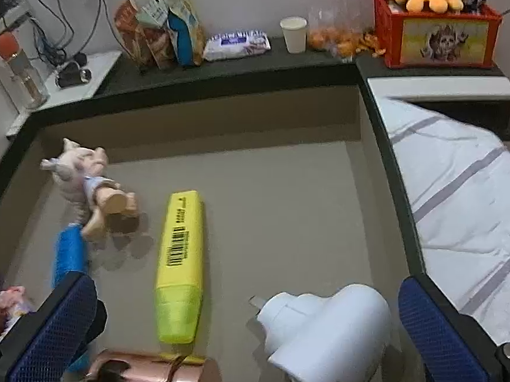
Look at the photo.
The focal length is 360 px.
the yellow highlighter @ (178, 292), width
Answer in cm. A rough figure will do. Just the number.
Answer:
3
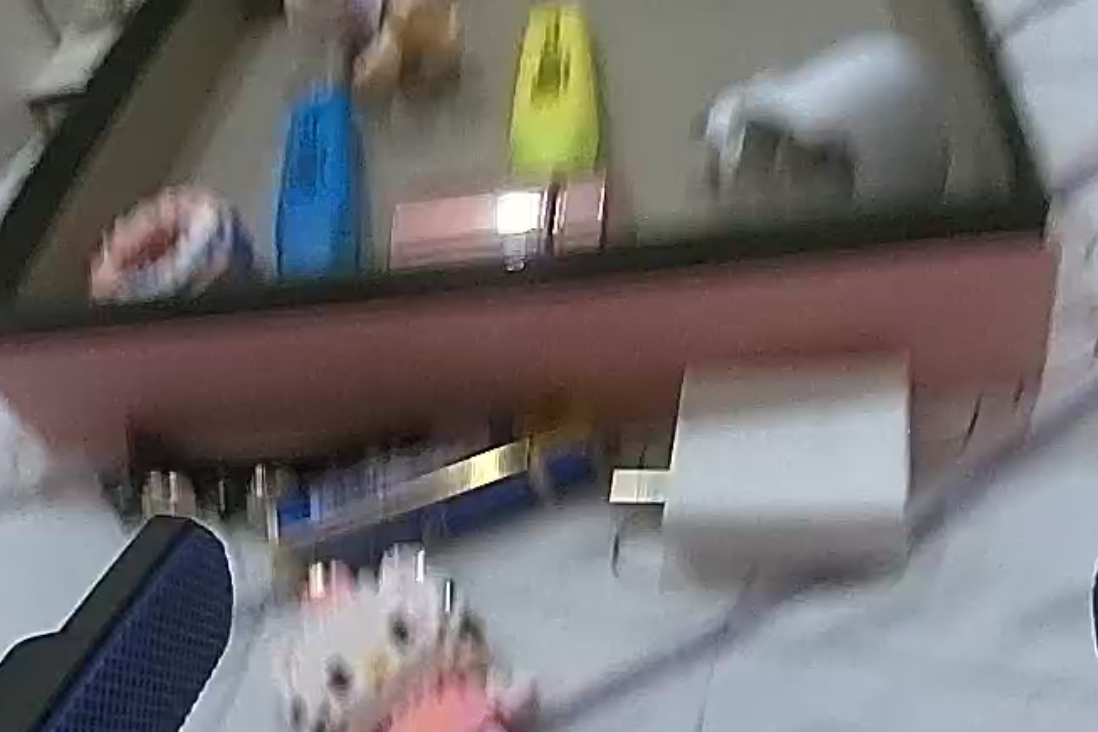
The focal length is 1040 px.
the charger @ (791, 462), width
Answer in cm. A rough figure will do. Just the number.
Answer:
4
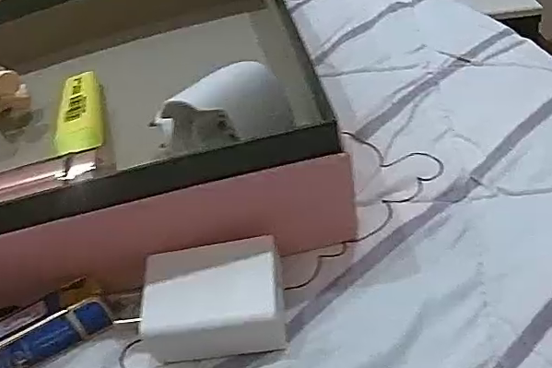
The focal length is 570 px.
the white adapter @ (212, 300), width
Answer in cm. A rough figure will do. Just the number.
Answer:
5
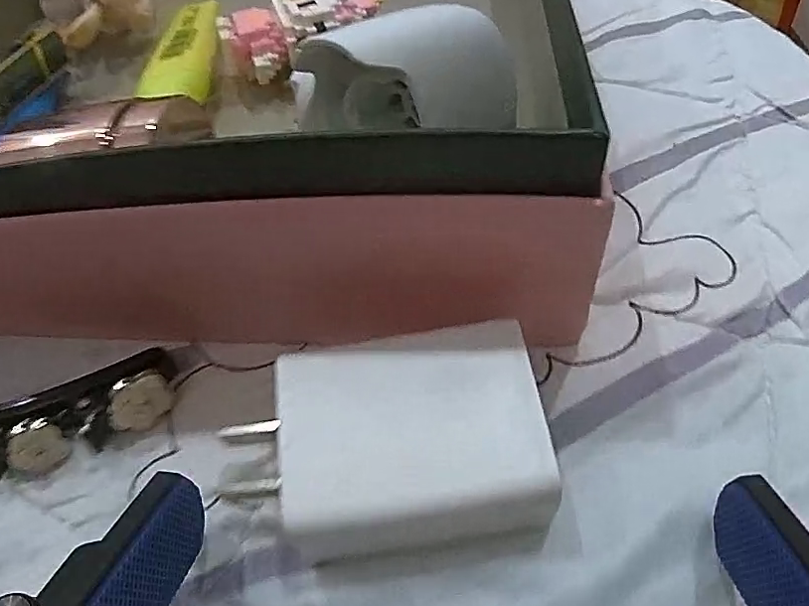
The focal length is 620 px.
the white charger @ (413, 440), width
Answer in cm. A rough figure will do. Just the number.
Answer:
5
